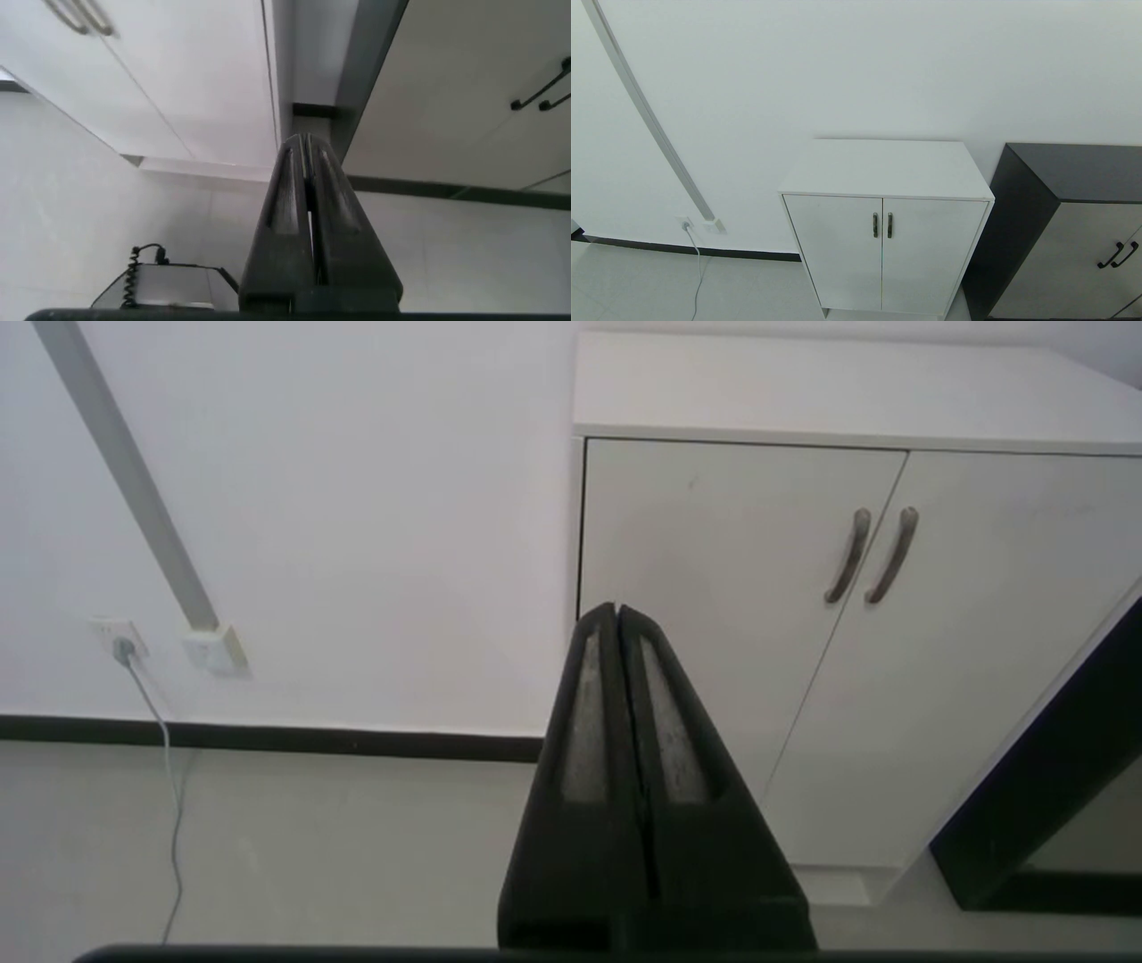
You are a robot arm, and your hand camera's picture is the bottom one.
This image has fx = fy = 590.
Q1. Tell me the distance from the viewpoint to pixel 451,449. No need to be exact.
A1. 0.77 m

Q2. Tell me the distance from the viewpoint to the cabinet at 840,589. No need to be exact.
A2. 0.54 m

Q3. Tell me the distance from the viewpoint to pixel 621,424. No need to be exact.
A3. 0.44 m

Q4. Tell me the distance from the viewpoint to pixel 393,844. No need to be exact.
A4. 1.06 m

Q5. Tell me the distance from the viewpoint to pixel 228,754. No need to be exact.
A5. 1.18 m

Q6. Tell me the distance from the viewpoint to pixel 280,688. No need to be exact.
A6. 1.08 m

